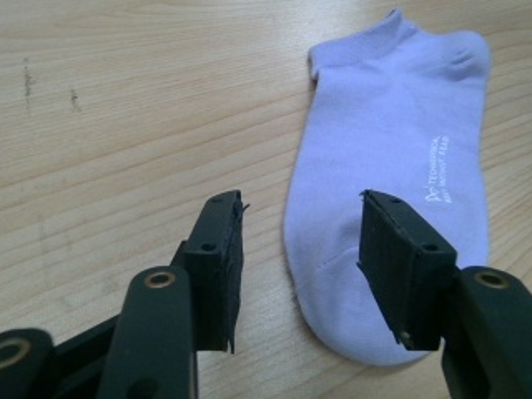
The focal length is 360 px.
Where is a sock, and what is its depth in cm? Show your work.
Location: (389, 142)
Opposite edges: (290, 187), (483, 188)
Size in pixels = √((483 − 290)² + (188 − 187)²) = 193 px
Physical size ≈ 8.4 cm
Distance = focal length × physical size ÷ size in pixels = 360 × 8.4 ÷ 193 = 15.7 cm
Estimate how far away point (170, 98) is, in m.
0.18
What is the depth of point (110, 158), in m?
0.16
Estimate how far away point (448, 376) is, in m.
0.07
